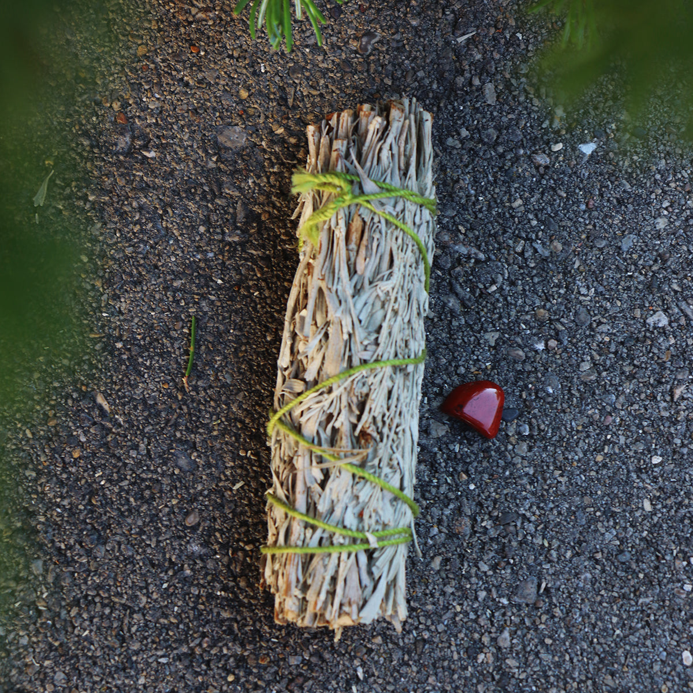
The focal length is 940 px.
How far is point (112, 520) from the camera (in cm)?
34.9
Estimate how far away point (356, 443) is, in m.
0.313
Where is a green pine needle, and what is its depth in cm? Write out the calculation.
Location: (190, 353)
Endpoints: (186, 391), (194, 316)
Apparent size = √((194 - 186)² + (391 - 316)²) = 75 px
True size ≈ 2.9 cm
Distance = focal length · true size / apparent size = 940 · 2.9 / 75 = 36.3 cm
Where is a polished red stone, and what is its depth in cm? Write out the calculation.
Location: (477, 406)
Endpoints: (449, 394), (500, 416)
Apparent size = √((500 - 449)² + (416 - 394)²) = 56 px
True size ≈ 2.0 cm
Distance = focal length · true size / apparent size = 940 · 2.0 / 56 = 33.6 cm
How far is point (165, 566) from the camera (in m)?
0.346
